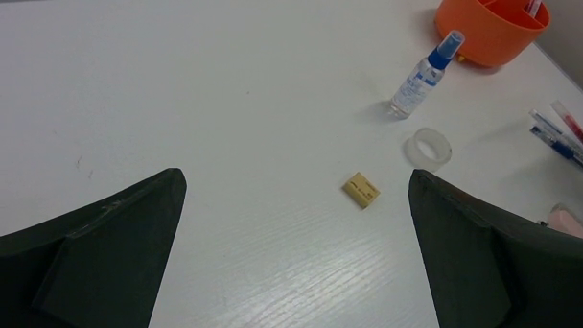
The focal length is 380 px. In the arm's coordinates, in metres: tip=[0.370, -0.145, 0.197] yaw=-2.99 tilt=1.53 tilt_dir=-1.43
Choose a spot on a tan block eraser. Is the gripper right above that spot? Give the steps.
Tan block eraser: at (361, 190)
Going straight down, the gripper lands at: (234, 297)
Error right in the image ≈ 0.114 m
Error up in the image ≈ 0.107 m
Image right, in the arm's axes = (cos(yaw), sin(yaw)) = (cos(-2.99), sin(-2.99)) = (-0.989, -0.151)
Image up, in the arm's axes = (-sin(yaw), cos(yaw)) = (0.151, -0.989)
Move = error right × image right + error up × image up = 0.114 × (-0.989, -0.151) + 0.107 × (0.151, -0.989) = (-0.097, -0.123) m
Target = tip + move = (0.370, -0.145) + (-0.097, -0.123) = (0.273, -0.268) m
Length of the move = √((-0.097)² + (-0.123)²) = 0.157 m
Lined up (within 0.02 m)? 0.157 ≥ 0.02, so no
